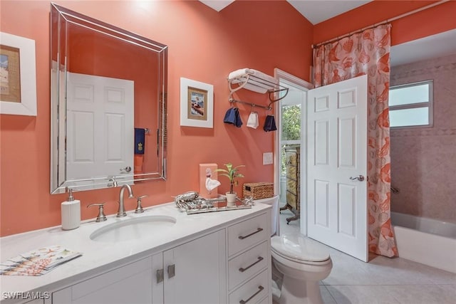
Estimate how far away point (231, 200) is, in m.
1.503
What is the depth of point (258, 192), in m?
1.965
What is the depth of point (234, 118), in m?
1.839
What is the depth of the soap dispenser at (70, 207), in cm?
101.0
